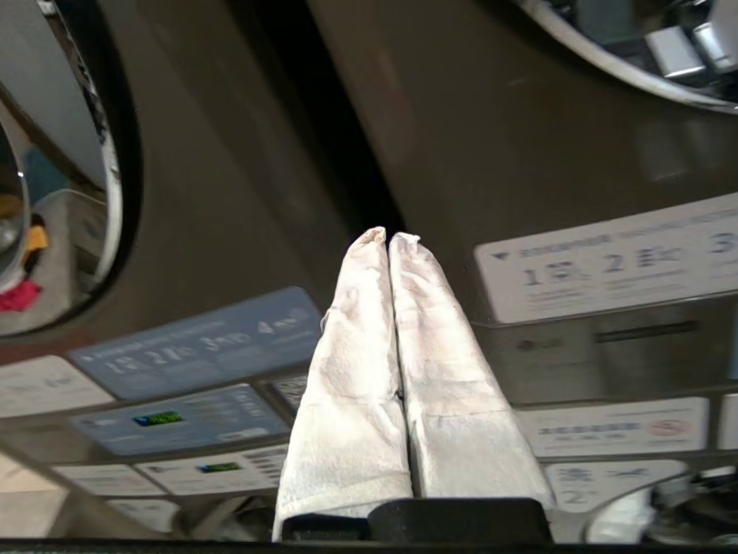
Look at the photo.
Measured from the camera, point (31, 445) is 70.8 cm away.
Depth-wise, of point (457, 39) and point (703, 255), the nearer is point (457, 39).
The estimated depth of point (91, 175) from the camera is 35.5 cm.
Seen from the camera, point (219, 135) lies at a depth of 33.0 cm.
